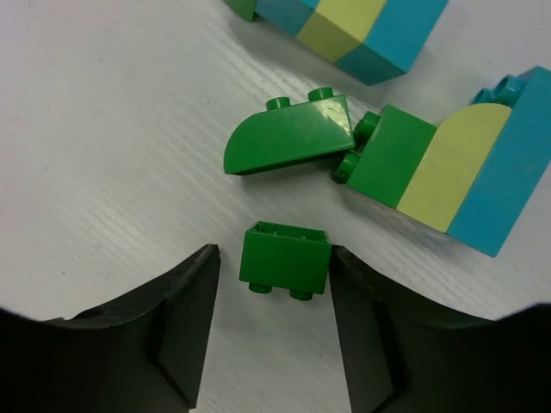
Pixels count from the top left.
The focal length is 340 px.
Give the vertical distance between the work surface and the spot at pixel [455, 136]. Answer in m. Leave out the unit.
0.032
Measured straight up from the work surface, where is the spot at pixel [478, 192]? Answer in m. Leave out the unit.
0.032
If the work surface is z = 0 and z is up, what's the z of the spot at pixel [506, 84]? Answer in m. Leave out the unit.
0.027
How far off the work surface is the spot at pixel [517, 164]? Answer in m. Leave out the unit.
0.032
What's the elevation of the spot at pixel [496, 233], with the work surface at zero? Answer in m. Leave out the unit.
0.032
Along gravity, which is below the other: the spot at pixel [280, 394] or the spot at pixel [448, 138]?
spot at pixel [280, 394]
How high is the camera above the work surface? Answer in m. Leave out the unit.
0.149
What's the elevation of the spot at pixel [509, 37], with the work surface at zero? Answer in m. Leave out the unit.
0.000
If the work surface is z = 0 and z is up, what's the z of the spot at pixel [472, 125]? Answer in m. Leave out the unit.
0.032
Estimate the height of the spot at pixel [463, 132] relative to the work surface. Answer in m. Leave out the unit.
0.032
